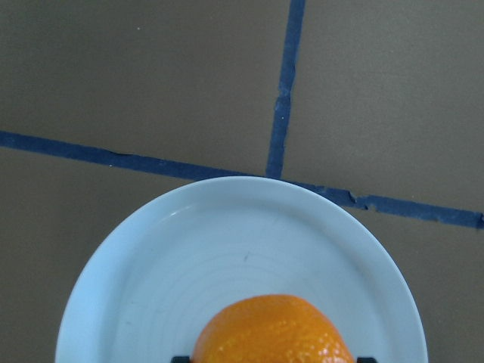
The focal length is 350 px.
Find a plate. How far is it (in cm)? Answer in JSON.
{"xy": [188, 249], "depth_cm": 21.3}
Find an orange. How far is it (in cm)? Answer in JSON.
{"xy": [273, 333], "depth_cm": 13.9}
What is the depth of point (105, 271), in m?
0.20
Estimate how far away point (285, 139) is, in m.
0.23
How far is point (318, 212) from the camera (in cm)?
20.6
